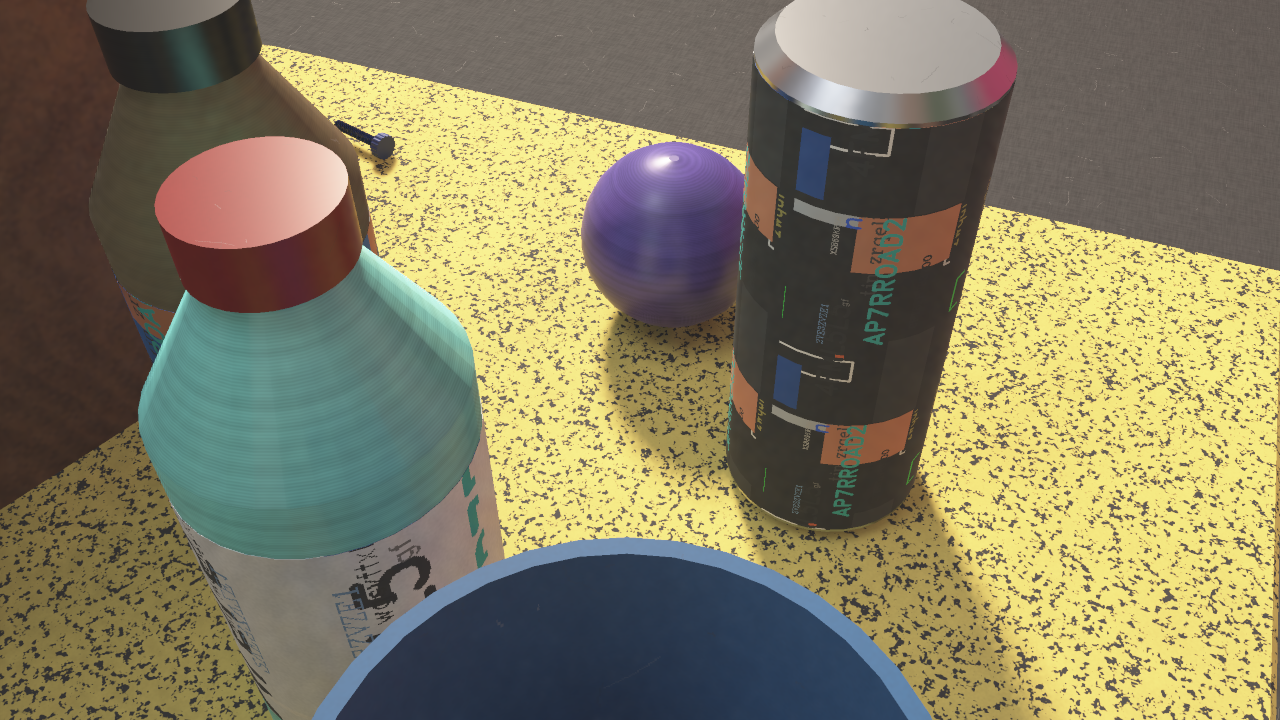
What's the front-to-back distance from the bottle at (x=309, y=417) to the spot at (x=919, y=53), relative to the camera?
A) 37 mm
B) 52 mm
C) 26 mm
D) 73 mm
A
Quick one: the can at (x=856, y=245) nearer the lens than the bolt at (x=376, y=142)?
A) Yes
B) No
A
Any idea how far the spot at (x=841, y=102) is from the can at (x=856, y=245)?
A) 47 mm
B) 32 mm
B
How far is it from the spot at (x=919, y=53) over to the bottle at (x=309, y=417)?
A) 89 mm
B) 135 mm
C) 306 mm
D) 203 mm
B
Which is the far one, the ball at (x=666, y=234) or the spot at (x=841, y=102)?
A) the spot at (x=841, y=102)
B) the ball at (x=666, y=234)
B
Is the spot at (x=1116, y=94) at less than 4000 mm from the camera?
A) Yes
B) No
A
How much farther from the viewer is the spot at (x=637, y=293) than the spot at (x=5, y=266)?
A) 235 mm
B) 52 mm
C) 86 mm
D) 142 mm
B
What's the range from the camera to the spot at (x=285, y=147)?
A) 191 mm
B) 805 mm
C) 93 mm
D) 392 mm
A
